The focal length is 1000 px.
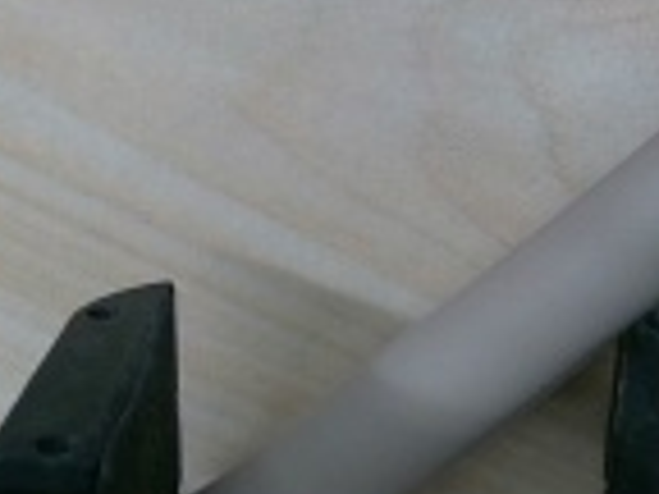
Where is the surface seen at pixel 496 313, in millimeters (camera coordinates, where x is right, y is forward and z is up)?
(16, 93, -6)

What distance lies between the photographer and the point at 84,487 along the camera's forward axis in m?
0.065

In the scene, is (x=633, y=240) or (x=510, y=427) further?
(x=510, y=427)

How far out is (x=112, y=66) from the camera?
0.409ft

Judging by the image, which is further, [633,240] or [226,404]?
[226,404]

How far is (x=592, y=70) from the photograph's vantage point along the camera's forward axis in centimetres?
11.5

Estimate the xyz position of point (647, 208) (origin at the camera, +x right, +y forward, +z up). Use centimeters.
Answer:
(2.8, 8.8, 0.3)

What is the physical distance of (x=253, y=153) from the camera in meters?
0.120

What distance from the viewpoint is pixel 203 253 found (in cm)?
11.9

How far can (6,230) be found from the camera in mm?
124

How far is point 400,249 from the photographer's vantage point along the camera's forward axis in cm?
11.5

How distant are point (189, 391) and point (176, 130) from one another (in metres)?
0.032

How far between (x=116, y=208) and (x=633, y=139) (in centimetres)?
6.1

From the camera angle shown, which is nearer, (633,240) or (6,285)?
(633,240)

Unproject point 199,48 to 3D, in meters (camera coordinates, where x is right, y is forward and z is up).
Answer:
(-0.016, 0.123, 0.024)

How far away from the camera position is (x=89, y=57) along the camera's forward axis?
0.125 meters

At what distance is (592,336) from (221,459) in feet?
0.152

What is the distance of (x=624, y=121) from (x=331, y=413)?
4.8cm

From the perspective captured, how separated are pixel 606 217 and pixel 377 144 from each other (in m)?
0.036

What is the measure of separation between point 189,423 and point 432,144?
0.142ft

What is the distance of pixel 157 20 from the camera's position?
125mm
